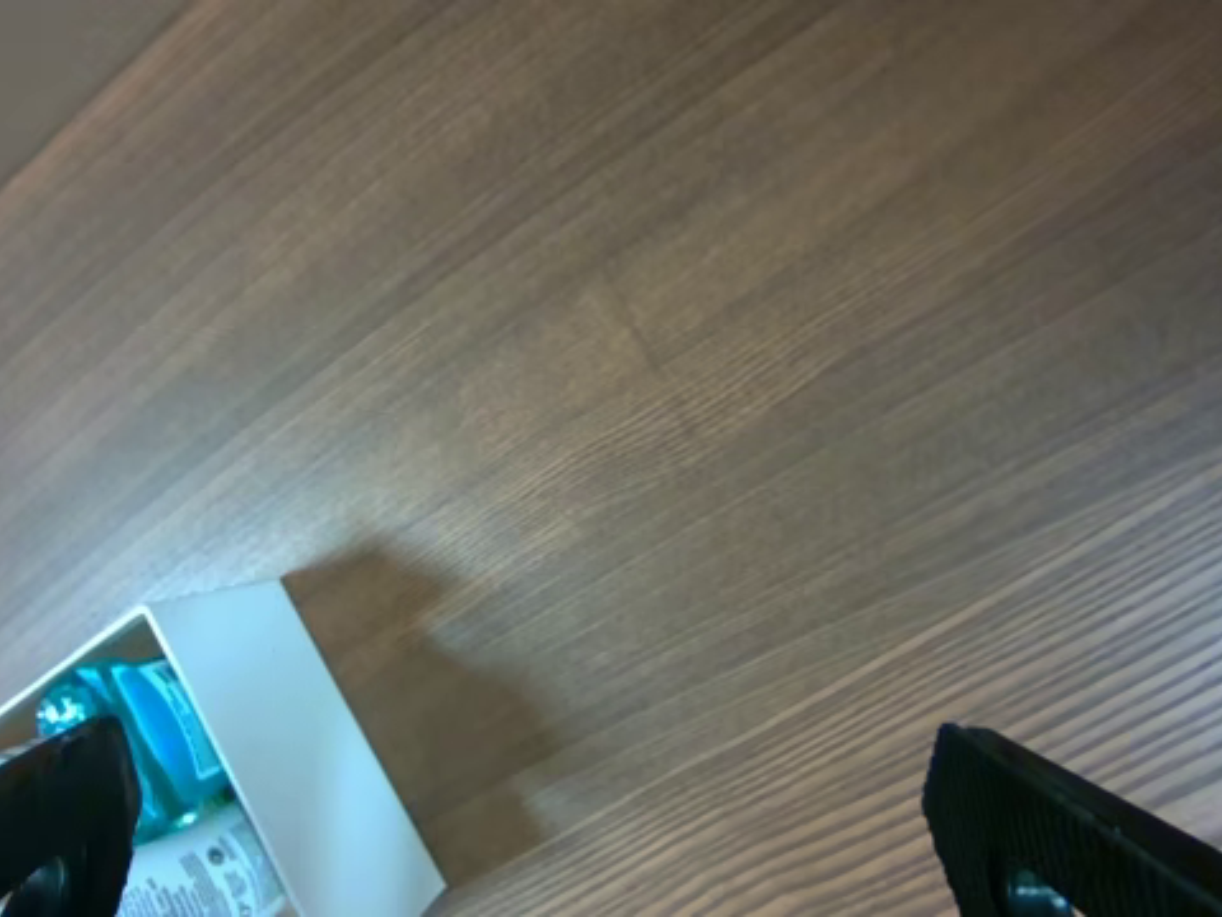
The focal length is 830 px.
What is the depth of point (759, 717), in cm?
38.5
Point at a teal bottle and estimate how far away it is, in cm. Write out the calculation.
Location: (128, 689)
Opposite edges: (78, 668), (203, 810)
Size in the image = √((203 - 78)² + (810 - 668)²) = 189 px
Actual size ≈ 7.9 cm
Depth = focal length × actual size / size in the image = 830 × 7.9 / 189 = 34.7 cm
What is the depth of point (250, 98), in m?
0.471
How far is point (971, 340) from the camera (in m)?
0.365
